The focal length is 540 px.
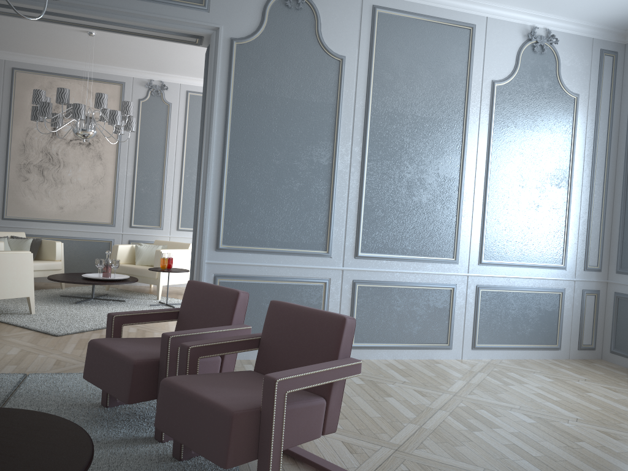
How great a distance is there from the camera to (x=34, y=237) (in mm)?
6670

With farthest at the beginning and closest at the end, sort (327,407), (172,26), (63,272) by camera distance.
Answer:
(63,272)
(172,26)
(327,407)

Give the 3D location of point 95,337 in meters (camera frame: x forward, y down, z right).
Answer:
(4.08, 0.84, -1.64)

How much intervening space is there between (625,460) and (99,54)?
6.28 m

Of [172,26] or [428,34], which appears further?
[428,34]

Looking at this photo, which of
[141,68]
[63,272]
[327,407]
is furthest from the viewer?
[141,68]

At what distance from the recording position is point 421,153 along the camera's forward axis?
4.08 m

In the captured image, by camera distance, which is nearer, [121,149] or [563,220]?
[563,220]

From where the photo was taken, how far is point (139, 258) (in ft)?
21.0

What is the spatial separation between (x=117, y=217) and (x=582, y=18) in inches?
218

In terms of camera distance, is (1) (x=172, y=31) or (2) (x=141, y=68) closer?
(1) (x=172, y=31)

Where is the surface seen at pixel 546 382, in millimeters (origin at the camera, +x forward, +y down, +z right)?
(3712, 1072, 1585)

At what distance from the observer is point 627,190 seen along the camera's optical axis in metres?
4.45

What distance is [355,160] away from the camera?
3939 mm

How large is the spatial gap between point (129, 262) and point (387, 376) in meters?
3.97

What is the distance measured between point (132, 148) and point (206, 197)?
376 centimetres

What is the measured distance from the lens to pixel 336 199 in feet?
12.8

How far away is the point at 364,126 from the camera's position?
3.95m

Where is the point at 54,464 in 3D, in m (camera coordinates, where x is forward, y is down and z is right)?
(1.55, 0.68, -0.74)

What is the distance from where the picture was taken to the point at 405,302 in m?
4.08

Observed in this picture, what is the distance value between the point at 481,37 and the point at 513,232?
154 centimetres

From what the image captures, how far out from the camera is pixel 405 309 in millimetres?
4080

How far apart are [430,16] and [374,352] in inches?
99.9
